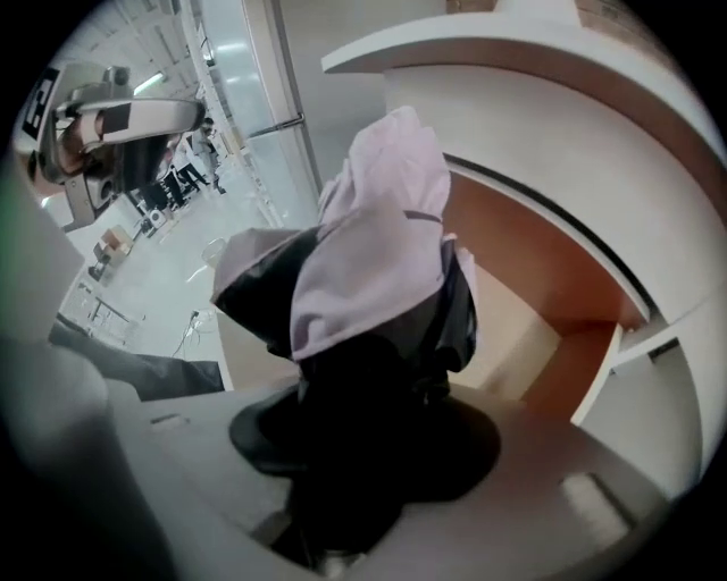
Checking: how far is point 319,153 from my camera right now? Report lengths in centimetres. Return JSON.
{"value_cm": 28.5}
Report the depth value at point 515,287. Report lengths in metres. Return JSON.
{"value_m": 0.181}
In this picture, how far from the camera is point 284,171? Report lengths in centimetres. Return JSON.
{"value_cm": 29.9}
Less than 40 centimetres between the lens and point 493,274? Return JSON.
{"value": true}
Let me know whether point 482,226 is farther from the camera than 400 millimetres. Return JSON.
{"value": false}
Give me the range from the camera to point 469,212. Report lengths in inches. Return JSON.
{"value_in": 6.4}
